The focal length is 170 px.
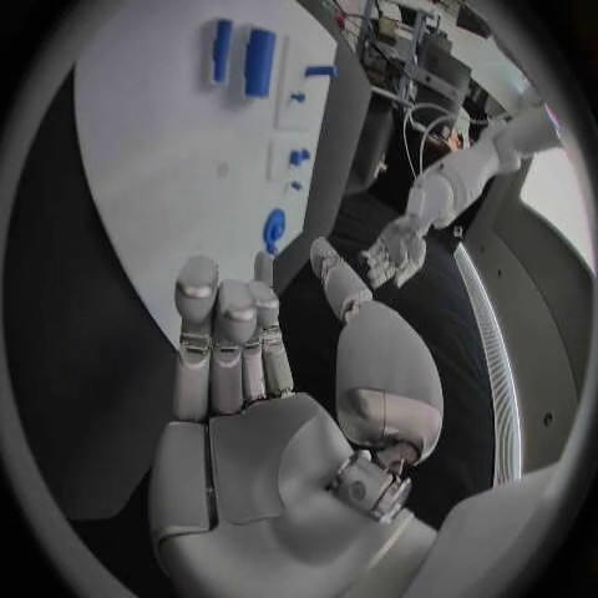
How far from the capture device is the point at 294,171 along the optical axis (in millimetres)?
290

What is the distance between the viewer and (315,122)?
10.32 inches

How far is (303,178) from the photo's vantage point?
13.27 inches

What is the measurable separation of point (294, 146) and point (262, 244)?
0.521ft

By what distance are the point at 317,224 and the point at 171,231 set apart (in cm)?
51.0

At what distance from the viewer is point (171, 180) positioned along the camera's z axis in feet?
0.37

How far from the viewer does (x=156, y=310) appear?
6.00 inches

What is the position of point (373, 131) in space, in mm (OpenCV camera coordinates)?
(635, -1085, 1012)

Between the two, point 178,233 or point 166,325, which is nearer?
point 178,233

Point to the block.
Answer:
[259, 64]

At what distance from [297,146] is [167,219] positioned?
0.24m

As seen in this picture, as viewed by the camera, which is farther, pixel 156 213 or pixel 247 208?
pixel 247 208

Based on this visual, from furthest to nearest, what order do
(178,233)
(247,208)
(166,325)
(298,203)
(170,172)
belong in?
(298,203) → (247,208) → (166,325) → (178,233) → (170,172)

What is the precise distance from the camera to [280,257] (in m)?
0.42

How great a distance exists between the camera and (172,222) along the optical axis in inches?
5.27

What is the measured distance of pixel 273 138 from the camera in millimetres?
200

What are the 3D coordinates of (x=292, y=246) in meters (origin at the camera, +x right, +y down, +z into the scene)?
(-0.008, -0.117, 0.461)

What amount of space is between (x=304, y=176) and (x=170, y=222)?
11.69 inches
